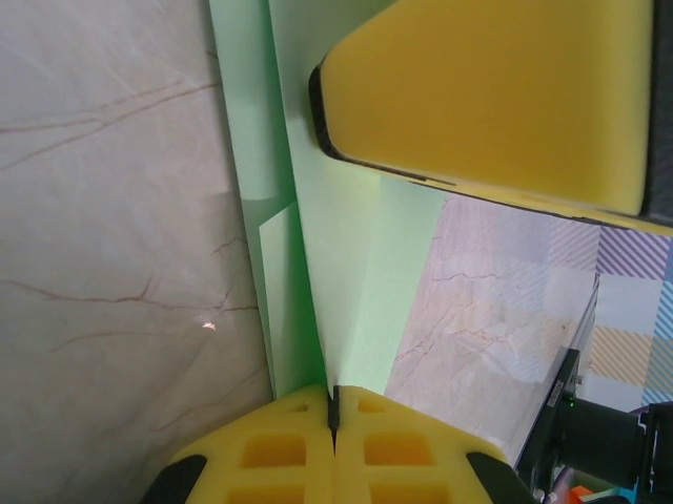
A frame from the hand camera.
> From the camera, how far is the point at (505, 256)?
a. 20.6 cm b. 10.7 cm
a. 20.6 cm
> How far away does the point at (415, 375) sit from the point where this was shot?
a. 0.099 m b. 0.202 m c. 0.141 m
c. 0.141 m
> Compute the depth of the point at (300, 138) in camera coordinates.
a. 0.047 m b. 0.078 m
b. 0.078 m
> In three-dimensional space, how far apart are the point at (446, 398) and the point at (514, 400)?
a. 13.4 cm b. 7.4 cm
a. 13.4 cm
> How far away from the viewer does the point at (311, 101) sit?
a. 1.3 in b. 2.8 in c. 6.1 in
b. 2.8 in
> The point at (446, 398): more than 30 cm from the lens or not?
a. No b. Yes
a. No
